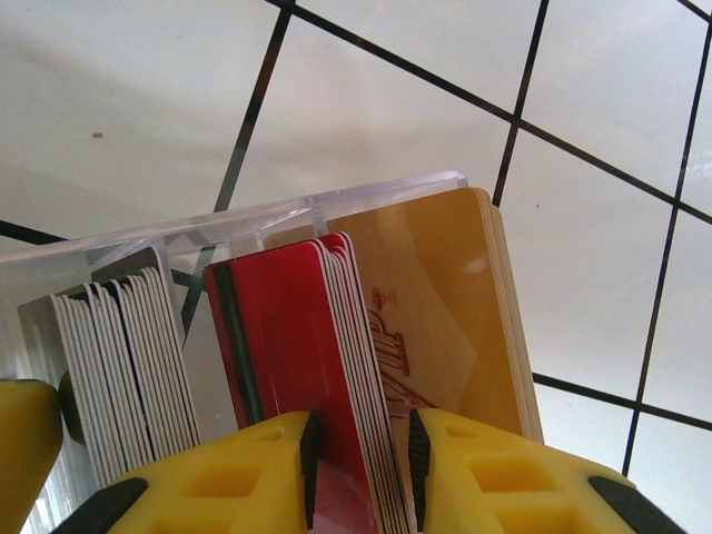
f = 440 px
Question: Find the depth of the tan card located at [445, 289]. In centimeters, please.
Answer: approx. 9.4 centimeters

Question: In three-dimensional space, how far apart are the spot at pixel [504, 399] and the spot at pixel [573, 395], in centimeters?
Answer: approx. 11.8 centimeters

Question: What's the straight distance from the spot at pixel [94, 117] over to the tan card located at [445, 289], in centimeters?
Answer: approx. 11.6 centimeters

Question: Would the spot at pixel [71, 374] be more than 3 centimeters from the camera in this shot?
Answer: yes

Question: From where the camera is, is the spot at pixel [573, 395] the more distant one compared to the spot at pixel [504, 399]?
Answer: yes

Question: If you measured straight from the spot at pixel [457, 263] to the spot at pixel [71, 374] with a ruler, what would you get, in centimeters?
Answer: approx. 7.6 centimeters

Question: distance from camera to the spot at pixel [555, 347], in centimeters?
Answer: approx. 18.6 centimeters

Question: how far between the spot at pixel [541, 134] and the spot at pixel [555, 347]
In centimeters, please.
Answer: approx. 9.1 centimeters

